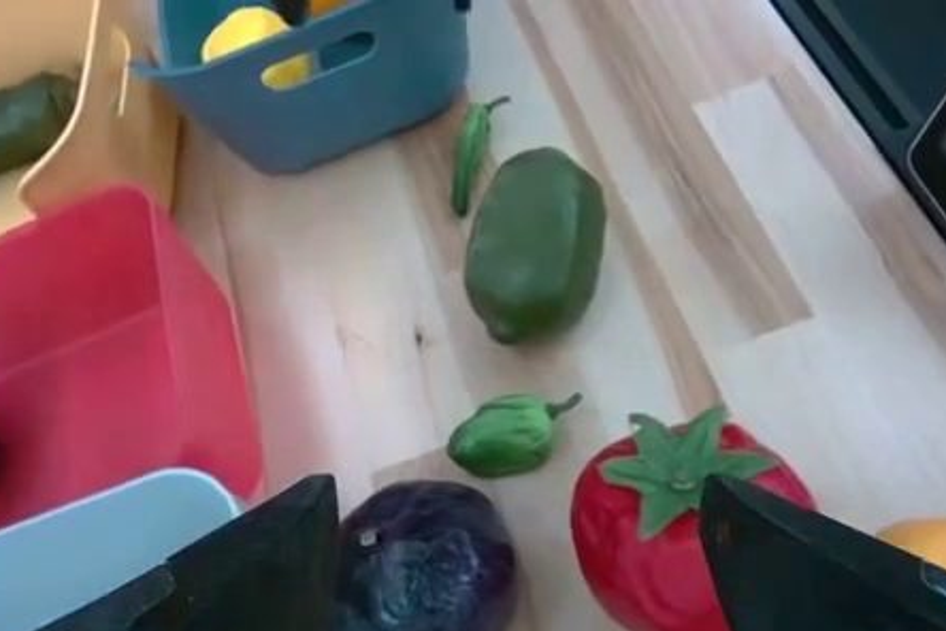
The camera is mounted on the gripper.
- What up/down adjustment of the end effector, in its own frame, centers it on the red tomato? No need to be exact. Write numbers in words.
- forty-five millimetres down
- What up/down adjustment of the end effector, in its own frame, centers it on the purple plum? No need to be exact. Write numbers in words.
- sixty millimetres down
- Measured only along the gripper's pointing direction, how far away from the fingertips is the red tomato? No need to be exact. Write numbers in words.
- fifty-four millimetres
- sideways move needed to align with the purple plum? No need to be exact. Write numbers in words.
- nineteen millimetres to the left
